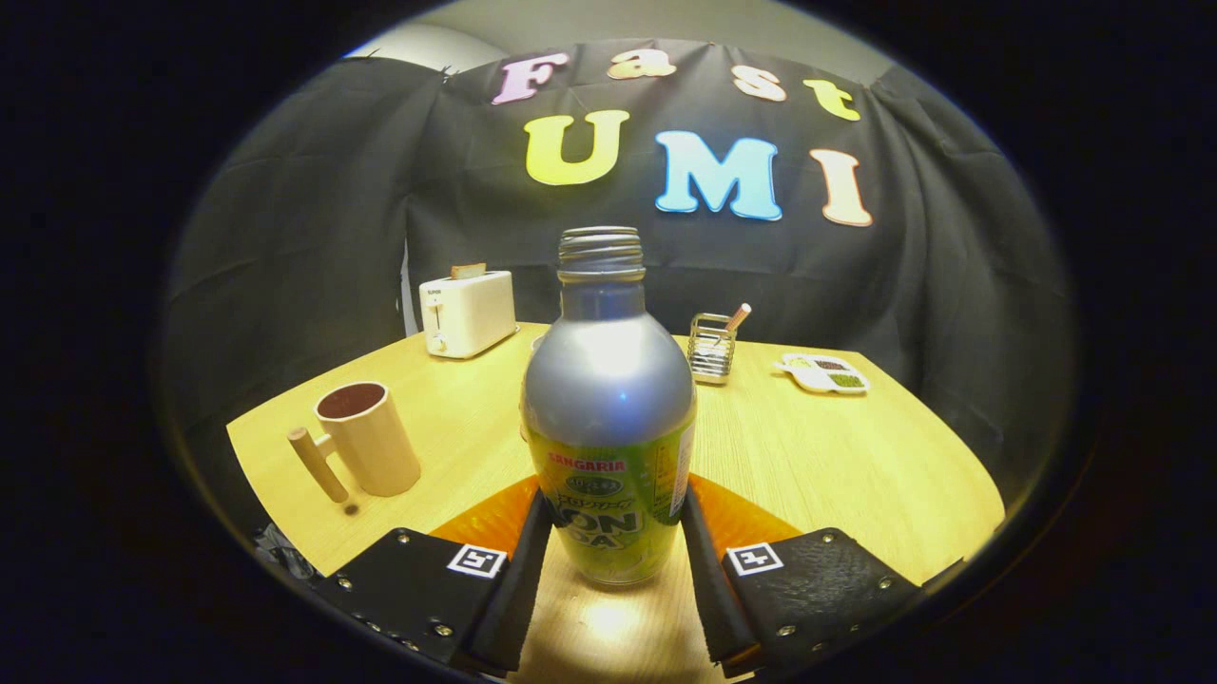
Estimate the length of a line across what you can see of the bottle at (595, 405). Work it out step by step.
Real size ≈ 5.6 cm
Edge pixels: (520, 405), (695, 405)
Size in the image = 695 - 520 = 175 px
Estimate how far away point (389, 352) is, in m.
0.616
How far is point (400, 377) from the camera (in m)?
0.487
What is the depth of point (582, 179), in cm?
73.9
